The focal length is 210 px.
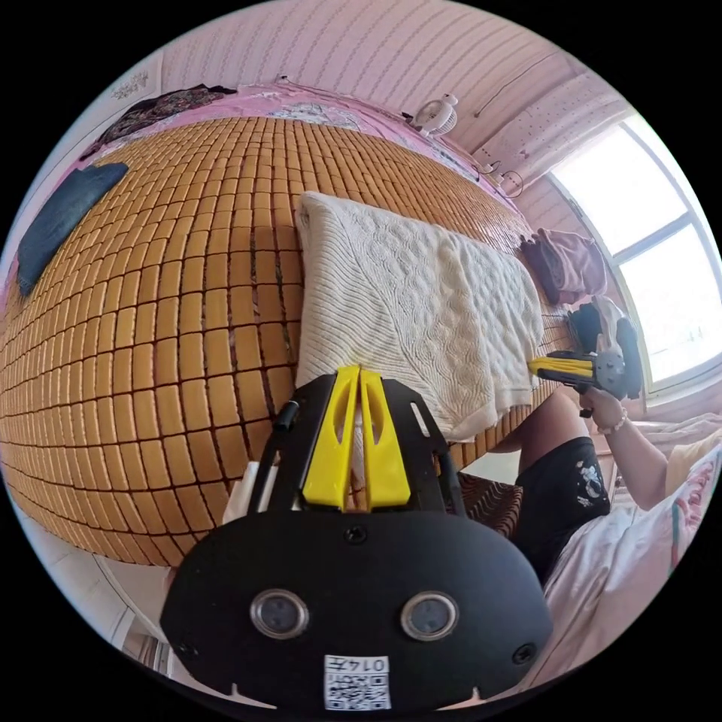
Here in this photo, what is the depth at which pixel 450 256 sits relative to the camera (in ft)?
0.788

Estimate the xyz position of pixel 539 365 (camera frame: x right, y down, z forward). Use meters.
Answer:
(0.322, -0.005, 0.305)

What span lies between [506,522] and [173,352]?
0.519 meters

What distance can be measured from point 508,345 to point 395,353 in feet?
0.761

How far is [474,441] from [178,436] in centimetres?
32.3

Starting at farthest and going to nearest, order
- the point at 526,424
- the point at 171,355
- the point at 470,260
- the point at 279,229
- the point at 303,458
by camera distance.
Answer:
the point at 526,424, the point at 470,260, the point at 279,229, the point at 171,355, the point at 303,458

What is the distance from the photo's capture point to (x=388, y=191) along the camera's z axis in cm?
32.8

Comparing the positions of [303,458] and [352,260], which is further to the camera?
[352,260]

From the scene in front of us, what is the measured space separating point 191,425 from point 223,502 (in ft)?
0.218

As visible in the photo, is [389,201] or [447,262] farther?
[389,201]

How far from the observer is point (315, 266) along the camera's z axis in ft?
0.573

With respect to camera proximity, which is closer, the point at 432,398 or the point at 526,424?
the point at 432,398

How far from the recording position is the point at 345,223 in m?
0.187

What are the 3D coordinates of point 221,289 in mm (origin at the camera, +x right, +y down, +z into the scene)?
(-131, -73, 164)

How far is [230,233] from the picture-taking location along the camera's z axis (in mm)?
179

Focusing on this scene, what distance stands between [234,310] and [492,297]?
34.7 centimetres

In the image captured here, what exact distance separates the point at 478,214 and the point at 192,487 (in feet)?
2.761

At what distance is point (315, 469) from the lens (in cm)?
6.7

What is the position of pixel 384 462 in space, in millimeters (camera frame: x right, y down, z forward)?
(8, 34, 71)

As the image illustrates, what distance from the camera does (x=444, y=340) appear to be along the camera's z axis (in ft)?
0.733

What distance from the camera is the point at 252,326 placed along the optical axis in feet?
0.558

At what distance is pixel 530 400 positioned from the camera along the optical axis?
0.315m

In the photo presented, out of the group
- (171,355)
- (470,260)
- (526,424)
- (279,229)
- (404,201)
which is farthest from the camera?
(526,424)
